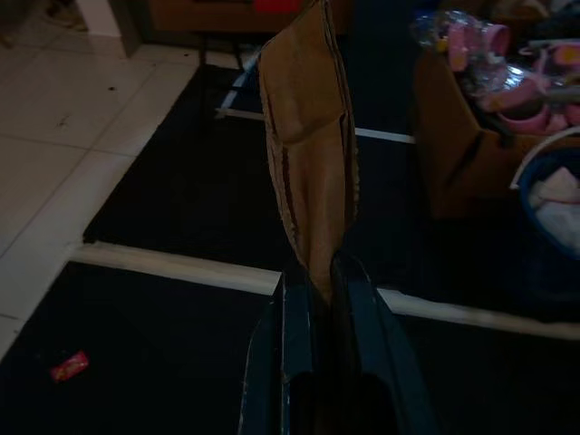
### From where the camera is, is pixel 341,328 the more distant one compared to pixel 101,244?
No

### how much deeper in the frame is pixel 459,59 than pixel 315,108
0.779m

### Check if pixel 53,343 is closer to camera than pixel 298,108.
No

